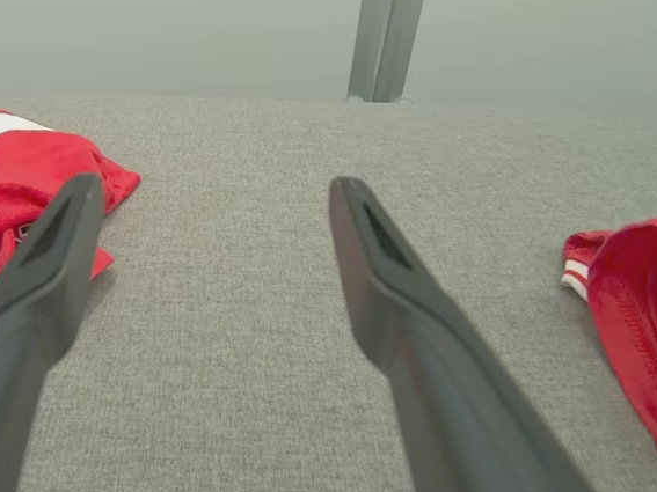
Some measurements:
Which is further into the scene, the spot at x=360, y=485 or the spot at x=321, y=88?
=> the spot at x=321, y=88
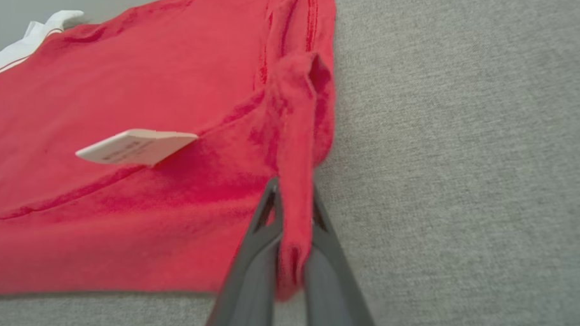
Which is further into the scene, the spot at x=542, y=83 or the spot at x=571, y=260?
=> the spot at x=542, y=83
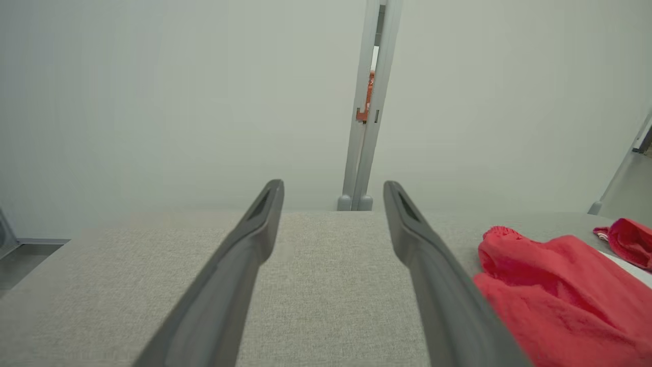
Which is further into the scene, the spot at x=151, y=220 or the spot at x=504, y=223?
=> the spot at x=504, y=223
